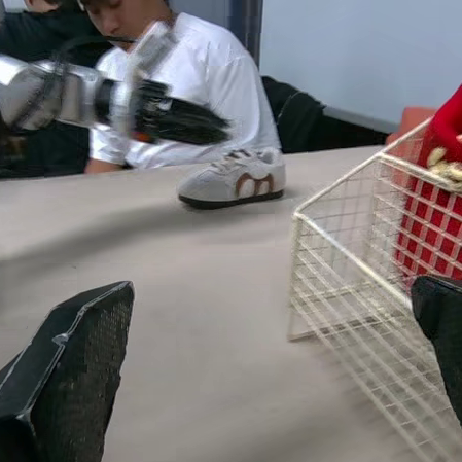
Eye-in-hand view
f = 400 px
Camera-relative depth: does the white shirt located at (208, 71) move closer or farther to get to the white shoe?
closer
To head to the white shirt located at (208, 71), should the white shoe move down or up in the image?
up
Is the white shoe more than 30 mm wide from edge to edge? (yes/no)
yes
